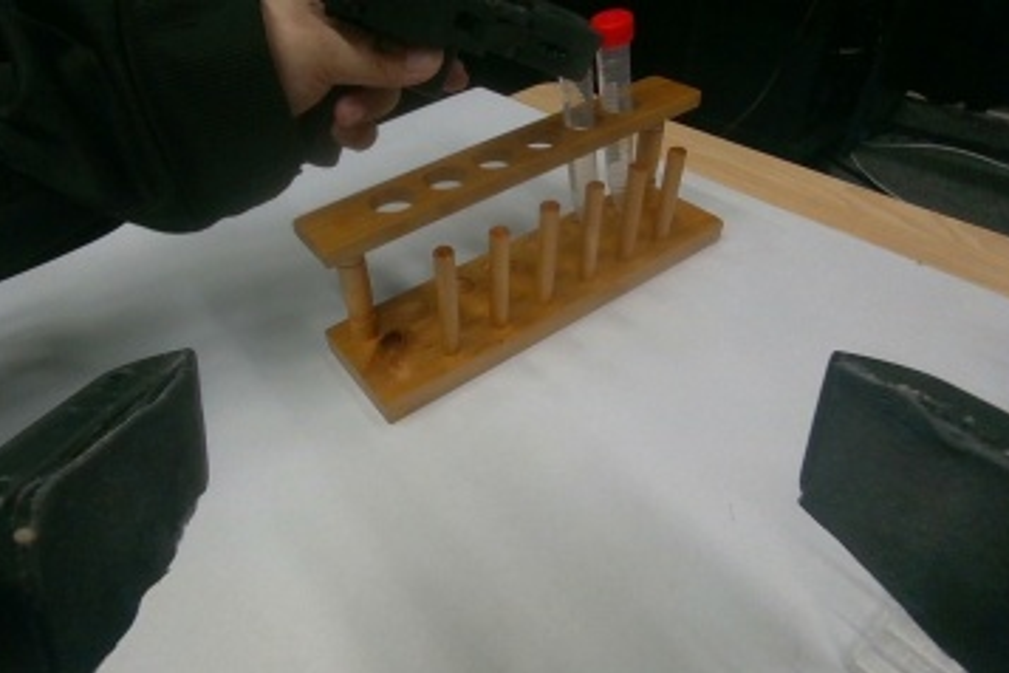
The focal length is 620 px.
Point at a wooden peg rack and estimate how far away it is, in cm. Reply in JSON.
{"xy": [416, 343], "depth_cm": 31.5}
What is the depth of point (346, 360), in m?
0.315
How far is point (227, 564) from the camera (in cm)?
24.9
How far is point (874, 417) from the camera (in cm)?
7.5
